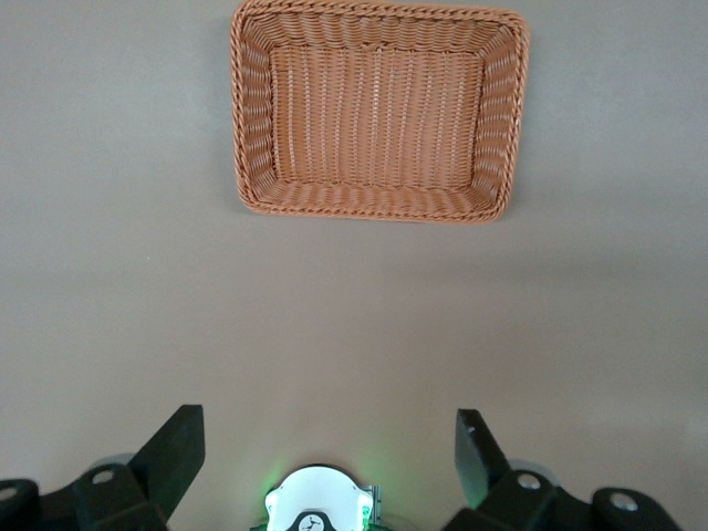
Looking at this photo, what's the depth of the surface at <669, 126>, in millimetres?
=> Approximately 570mm.
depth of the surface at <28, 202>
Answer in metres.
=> Approximately 0.61m.
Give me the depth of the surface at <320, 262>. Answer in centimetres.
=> Approximately 63cm.
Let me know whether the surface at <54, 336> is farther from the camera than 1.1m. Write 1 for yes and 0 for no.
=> 0
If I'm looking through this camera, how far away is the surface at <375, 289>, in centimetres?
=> Approximately 64cm.
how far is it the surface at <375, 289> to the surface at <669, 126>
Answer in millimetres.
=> Approximately 456mm.
